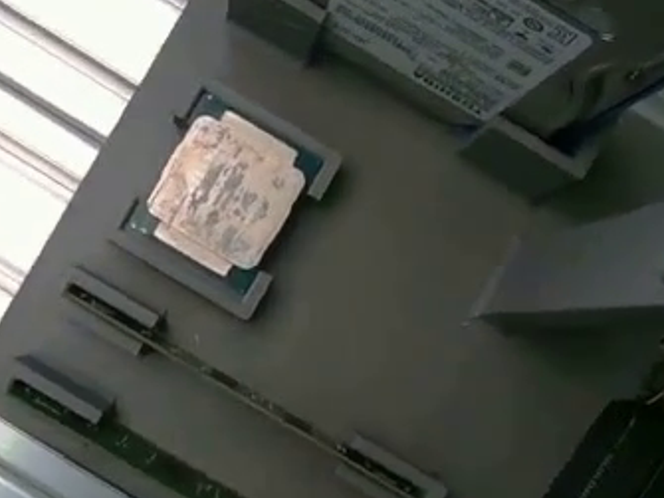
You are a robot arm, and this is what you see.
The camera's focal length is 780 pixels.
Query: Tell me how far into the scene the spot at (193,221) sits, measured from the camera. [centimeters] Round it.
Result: 26 cm.
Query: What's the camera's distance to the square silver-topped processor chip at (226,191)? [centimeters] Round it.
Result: 26 cm.
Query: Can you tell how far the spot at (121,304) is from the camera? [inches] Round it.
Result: 10 in.
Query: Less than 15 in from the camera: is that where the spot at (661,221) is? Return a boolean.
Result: True
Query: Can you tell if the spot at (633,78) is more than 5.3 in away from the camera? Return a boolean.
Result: True
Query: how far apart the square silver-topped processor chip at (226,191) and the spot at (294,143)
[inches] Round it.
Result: 1 in.
